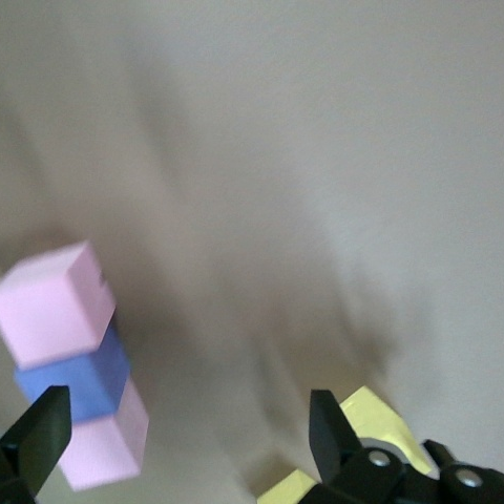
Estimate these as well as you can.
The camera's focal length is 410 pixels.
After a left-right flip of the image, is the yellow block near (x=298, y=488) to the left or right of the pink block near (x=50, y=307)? Left
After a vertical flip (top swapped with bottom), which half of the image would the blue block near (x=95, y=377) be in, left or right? Left
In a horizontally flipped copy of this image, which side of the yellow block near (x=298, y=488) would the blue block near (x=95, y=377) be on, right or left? Right
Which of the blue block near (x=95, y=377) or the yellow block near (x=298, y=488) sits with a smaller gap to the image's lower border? The yellow block
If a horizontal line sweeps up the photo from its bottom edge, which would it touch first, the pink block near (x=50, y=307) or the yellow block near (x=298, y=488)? The yellow block
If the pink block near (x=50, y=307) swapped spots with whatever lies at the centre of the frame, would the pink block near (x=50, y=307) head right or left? Right
